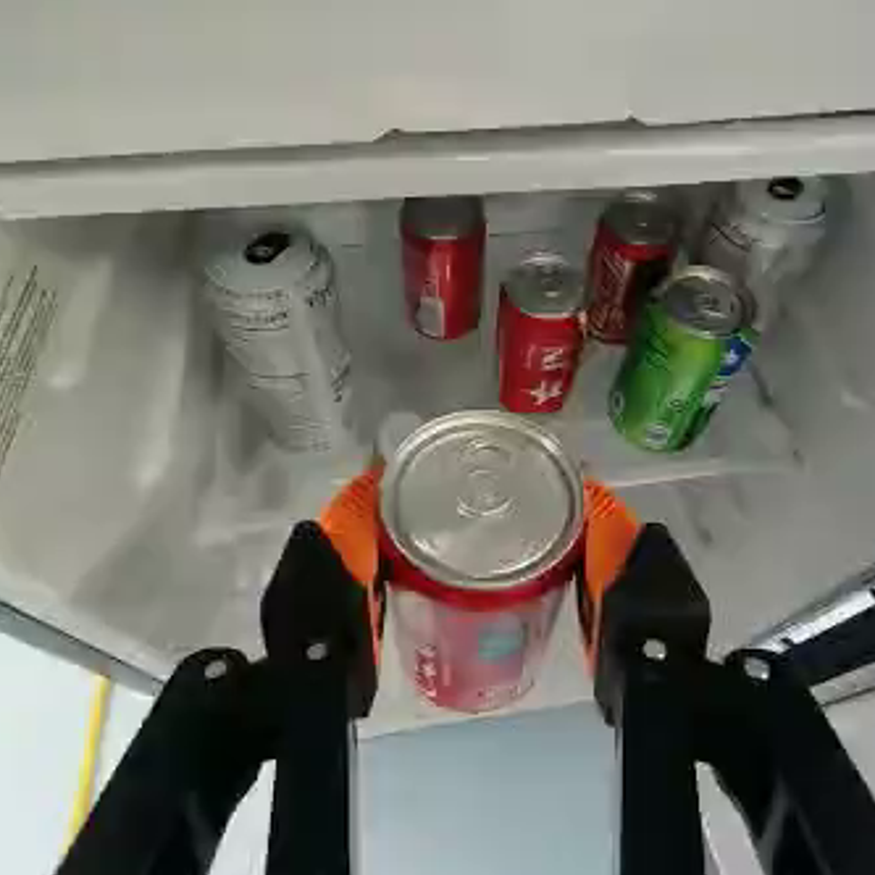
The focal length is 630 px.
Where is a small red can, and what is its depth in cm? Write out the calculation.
Position in the image: (484, 490)
Edge pixels: (384, 560), (579, 560)
Apparent size = 579 - 384 = 195 px
True size: about 4.2 cm
Depth = focal length * true size / apparent size = 630 * 4.2 / 195 = 13.6 cm
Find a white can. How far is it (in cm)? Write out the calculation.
Position in the image: (274, 298)
Edge pixels: (228, 349), (340, 331)
Apparent size = sqrt((340 - 228)^2 + (349 - 331)^2) = 113 px
True size: about 5.6 cm
Depth = focal length * true size / apparent size = 630 * 5.6 / 113 = 31.2 cm
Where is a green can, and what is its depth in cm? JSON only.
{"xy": [695, 316], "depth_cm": 34.3}
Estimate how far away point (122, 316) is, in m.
0.298
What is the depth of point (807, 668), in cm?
45.7
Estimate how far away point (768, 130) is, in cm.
21.5
